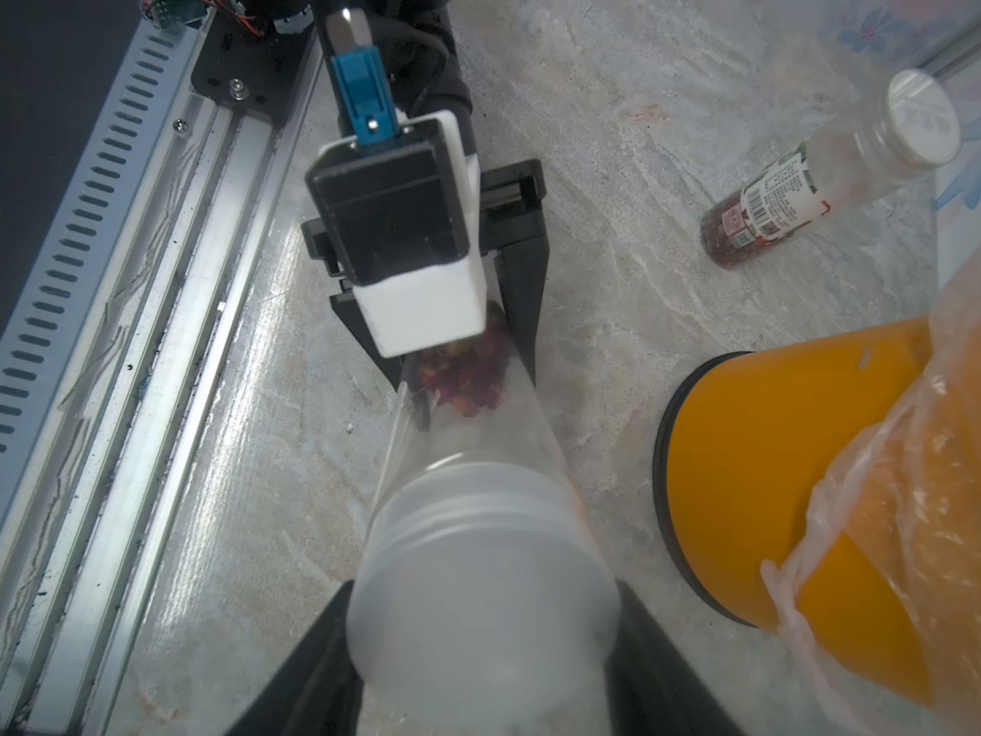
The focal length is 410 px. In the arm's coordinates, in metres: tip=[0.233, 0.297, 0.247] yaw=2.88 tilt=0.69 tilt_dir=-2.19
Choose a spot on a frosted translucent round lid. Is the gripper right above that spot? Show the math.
Frosted translucent round lid: at (923, 113)
Spot straight below the gripper: (409, 491)
Error right in the image ≈ 0.308 m
Error up in the image ≈ 0.236 m
Image right, in the arm's axes = (cos(yaw), sin(yaw)) = (cos(2.88), sin(2.88)) = (-0.966, 0.259)
Image up, in the arm's axes = (-sin(yaw), cos(yaw)) = (-0.259, -0.966)
Move = error right * image right + error up * image up = 0.308 * (-0.966, 0.259) + 0.236 * (-0.259, -0.966) = (-0.359, -0.148) m
Goal = tip + move = (0.233, 0.297) + (-0.359, -0.148) = (-0.126, 0.149) m
Distance to move = sqrt((-0.359)^2 + (-0.148)^2) = 0.388 m
Lined up (within 0.02 m)? 0.388 >= 0.02, so no
